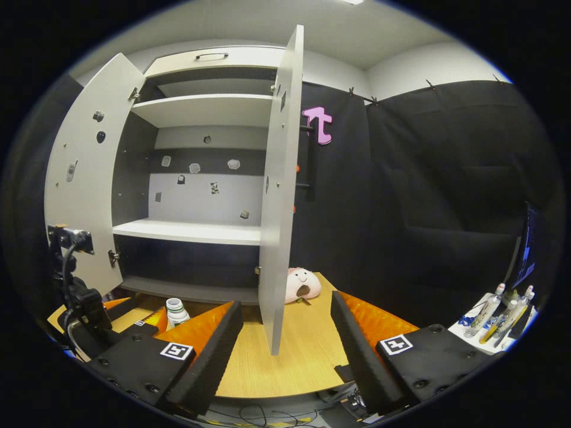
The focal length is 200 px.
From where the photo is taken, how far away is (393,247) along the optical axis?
947mm

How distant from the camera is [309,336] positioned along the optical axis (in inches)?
20.46

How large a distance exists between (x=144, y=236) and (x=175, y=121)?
20.89 inches

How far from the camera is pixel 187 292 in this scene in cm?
51.6

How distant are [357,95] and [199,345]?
5.226 feet

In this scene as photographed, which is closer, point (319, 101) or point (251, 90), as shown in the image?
point (251, 90)

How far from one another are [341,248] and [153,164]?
110.5 centimetres

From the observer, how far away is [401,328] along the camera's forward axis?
7.3cm

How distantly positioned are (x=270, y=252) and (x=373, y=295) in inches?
41.87

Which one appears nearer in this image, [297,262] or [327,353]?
[327,353]

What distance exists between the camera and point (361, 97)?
1.068m

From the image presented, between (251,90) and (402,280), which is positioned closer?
(251,90)

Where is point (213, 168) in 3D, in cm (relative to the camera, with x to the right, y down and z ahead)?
(-29.9, -21.8, 73.4)

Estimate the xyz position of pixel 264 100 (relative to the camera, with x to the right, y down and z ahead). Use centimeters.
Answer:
(-6.0, -39.6, 48.4)

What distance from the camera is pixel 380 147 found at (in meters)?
1.017

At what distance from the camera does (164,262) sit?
2.268ft

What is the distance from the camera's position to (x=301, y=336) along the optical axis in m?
0.517

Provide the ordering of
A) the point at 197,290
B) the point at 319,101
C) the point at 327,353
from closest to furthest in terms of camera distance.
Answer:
the point at 327,353 → the point at 197,290 → the point at 319,101

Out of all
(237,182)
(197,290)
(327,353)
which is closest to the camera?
(327,353)

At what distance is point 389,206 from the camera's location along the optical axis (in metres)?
0.982

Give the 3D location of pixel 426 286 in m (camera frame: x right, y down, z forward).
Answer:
(0.753, 0.427, 0.733)

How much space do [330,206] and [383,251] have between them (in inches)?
17.76

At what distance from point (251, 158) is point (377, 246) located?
904 mm
